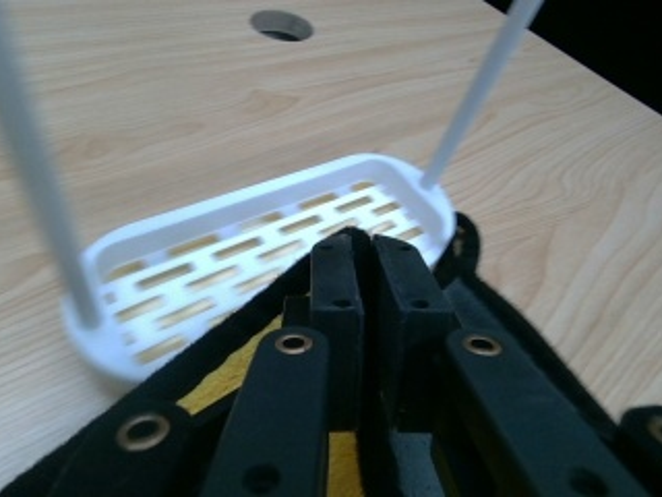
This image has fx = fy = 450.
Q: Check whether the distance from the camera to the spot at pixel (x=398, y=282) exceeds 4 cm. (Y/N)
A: Y.
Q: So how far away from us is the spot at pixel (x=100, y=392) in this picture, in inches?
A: Roughly 6.0 in.
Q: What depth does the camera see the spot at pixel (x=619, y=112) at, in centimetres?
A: The depth is 37.5 cm.
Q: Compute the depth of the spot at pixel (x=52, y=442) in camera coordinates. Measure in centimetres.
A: Maybe 14.1 cm.
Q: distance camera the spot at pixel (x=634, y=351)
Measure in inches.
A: Depth: 8.5 in.
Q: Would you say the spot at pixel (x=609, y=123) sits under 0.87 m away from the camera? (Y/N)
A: Y.
